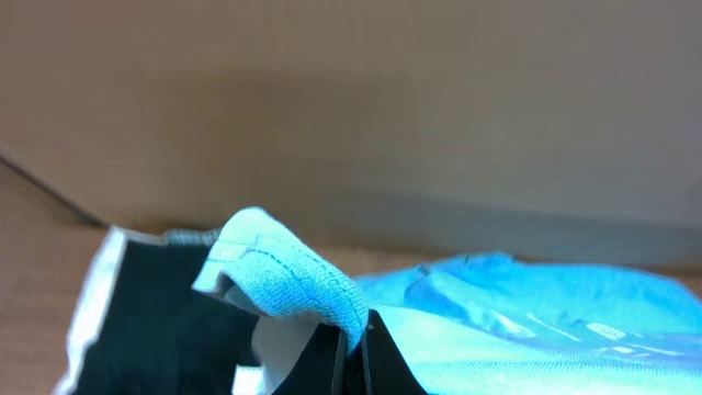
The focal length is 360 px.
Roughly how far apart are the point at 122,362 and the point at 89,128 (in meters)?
0.234

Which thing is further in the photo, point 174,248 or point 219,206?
point 219,206

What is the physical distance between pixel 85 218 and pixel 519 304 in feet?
2.225

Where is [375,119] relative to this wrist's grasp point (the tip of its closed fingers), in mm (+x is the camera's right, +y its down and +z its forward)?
(21, -99, 198)

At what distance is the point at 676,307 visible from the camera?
513 millimetres

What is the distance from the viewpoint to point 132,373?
13.91 inches

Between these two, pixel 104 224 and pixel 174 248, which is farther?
pixel 104 224

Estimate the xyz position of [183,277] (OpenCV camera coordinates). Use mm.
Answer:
(-184, 86, 390)

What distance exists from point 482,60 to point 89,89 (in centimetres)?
29.9

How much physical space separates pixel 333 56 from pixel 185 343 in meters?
0.324

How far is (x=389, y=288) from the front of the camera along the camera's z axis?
1.687 feet

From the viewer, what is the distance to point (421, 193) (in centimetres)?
39.5

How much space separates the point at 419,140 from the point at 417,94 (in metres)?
0.056

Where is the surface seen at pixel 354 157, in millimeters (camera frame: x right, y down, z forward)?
(3, -39, 342)

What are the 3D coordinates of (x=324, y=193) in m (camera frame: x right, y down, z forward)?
(-0.031, -0.006, 0.410)

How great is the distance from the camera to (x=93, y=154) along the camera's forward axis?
1.201ft

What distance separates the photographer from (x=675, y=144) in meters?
0.297

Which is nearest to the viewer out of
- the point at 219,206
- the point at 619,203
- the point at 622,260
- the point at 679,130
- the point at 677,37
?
the point at 677,37

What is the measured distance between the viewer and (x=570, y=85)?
249 millimetres

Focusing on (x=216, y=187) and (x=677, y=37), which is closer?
(x=677, y=37)

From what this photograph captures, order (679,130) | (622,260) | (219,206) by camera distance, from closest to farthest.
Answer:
(679,130) → (219,206) → (622,260)

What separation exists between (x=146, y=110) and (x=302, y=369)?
307mm

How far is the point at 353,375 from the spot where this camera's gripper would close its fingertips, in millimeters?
19

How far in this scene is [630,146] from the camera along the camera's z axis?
0.995 feet

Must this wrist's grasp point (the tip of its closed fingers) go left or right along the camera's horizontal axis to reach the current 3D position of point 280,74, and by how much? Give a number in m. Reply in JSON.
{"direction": "left", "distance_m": 0.050}

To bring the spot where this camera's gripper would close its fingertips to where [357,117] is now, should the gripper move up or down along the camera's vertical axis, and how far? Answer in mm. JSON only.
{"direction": "up", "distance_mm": 100}

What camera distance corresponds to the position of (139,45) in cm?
23.9
